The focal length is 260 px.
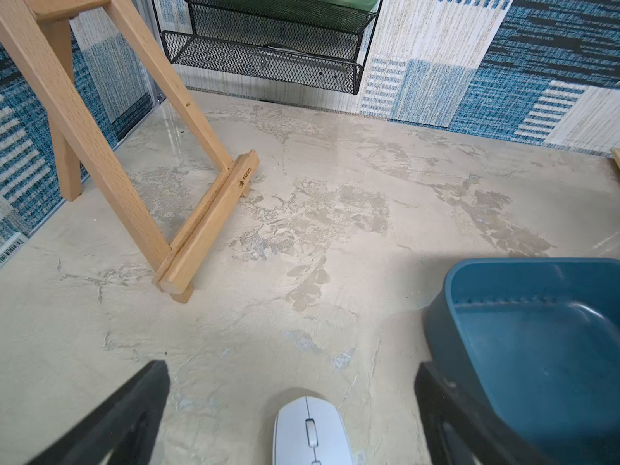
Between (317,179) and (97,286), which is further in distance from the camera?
(317,179)

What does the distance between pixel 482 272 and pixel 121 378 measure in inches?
13.01

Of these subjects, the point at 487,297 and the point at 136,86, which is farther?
the point at 136,86

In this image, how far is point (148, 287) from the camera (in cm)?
25.8

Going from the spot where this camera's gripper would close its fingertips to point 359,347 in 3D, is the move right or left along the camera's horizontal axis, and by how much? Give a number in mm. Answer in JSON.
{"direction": "right", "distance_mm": 51}

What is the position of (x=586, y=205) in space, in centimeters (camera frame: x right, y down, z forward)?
(43.4, -4.0, 43.7)

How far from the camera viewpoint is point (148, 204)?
0.32 m

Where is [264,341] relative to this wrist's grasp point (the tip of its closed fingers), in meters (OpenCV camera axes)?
(-0.038, 0.047, 0.147)

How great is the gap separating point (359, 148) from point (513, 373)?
0.35 m

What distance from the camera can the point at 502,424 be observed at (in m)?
0.07

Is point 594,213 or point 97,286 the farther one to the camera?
point 594,213

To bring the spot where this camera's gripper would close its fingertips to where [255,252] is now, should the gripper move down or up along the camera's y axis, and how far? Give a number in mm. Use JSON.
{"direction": "up", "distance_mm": 27}

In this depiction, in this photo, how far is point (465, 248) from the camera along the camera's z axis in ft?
1.15

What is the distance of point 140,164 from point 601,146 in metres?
0.88

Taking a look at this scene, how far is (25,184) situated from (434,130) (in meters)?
0.67

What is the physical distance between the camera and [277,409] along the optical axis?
21.3 cm

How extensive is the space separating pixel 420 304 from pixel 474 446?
0.760ft

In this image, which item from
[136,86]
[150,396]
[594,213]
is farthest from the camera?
[136,86]

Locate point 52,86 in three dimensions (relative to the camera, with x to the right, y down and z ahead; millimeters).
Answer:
(-163, -86, 152)

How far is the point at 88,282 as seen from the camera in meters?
0.25

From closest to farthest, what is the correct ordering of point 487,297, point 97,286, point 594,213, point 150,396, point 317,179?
1. point 150,396
2. point 97,286
3. point 487,297
4. point 317,179
5. point 594,213

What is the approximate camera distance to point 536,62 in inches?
18.72

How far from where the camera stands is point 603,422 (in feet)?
0.79

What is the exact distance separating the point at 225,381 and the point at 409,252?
24.5cm

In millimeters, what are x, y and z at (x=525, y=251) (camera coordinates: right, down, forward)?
(280, 23, 358)

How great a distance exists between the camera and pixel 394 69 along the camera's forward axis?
1.648 feet

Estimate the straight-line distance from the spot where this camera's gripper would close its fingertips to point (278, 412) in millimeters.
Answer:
147
